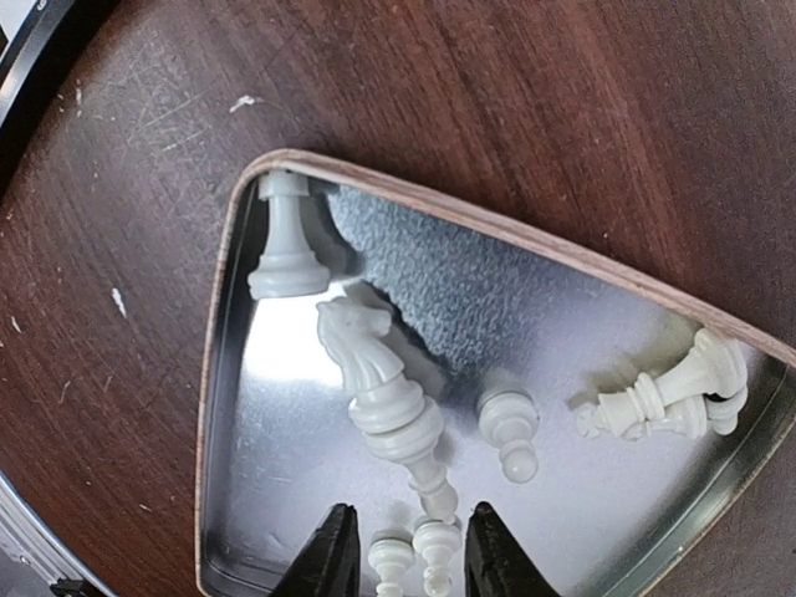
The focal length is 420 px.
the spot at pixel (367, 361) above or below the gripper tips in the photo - Above
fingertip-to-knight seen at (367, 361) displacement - Left by 0.010 metres / up by 0.036 metres / forward by 0.017 metres
